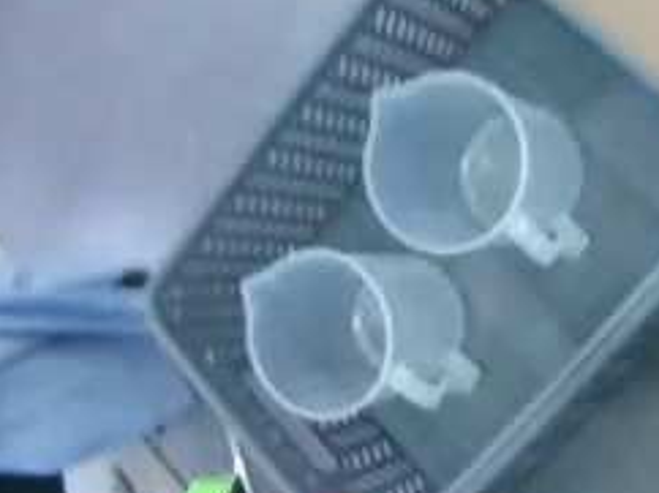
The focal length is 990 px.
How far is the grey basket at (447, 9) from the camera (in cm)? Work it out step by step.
Actual size ≈ 32.6 cm
Edges: (254, 461), (601, 41)
Apparent size = sqrt((601 - 254)^2 + (461 - 41)^2) = 545 px
Distance from the camera = focal length * actual size / apparent size = 990 * 32.6 / 545 = 59.2 cm
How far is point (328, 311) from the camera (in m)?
0.590
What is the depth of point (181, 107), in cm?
194.0
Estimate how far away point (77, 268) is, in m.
1.631
